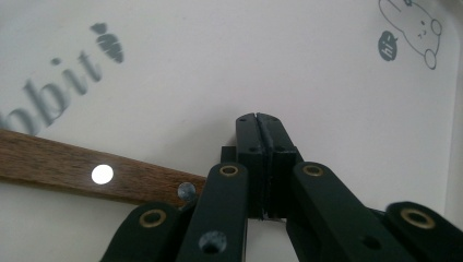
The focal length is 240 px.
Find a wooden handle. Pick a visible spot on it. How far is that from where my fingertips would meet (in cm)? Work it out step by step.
Where the fingertips would meet: pixel (252, 135), depth: about 11.2 cm
Wooden handle: pixel (66, 164), depth: about 8.1 cm
Ahead = object depth - fingertip depth = 8.1 - 11.2 = -3.1 cm
Right of the fingertips: about -6.7 cm
Down from the fingertips: about 0.9 cm
Distance = sqrt(ahead^2 + right^2 + down^2) = sqrt((-3.1)^2 + (-6.7)^2 + 0.9^2) = 7.4 cm
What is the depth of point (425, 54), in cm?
19.8
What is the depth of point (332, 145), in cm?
13.3
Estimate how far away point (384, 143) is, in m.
0.15
